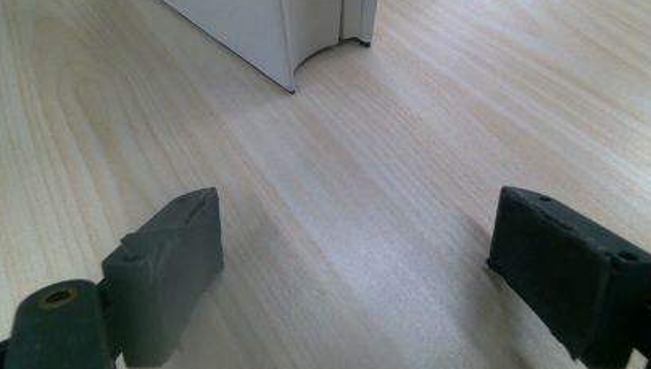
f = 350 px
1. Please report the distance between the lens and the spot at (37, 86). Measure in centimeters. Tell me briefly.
The depth of the spot at (37, 86) is 13.9cm.
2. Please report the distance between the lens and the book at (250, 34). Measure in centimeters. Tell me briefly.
The depth of the book at (250, 34) is 12.9cm.
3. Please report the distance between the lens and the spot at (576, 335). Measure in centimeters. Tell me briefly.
The depth of the spot at (576, 335) is 6.6cm.
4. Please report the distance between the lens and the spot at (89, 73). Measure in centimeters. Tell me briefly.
The depth of the spot at (89, 73) is 14.2cm.
